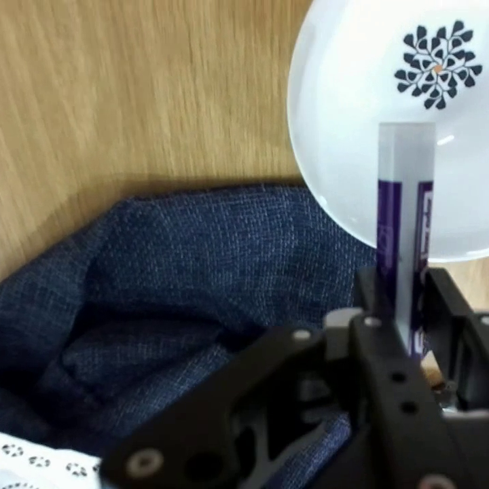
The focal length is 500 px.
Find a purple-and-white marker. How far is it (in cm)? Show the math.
Position in the image: (407, 210)
Edge pixels: (377, 238), (429, 239)
Size in the image = sqrt((429 - 377)^2 + (239 - 238)^2) = 52 px
Actual size ≈ 1.6 cm
Depth = focal length * actual size / size in the image = 500 * 1.6 / 52 = 15.4 cm
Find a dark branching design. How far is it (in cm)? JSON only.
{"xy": [438, 67], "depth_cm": 24.2}
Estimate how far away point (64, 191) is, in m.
0.280
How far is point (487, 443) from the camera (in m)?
0.089
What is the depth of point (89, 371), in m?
0.304
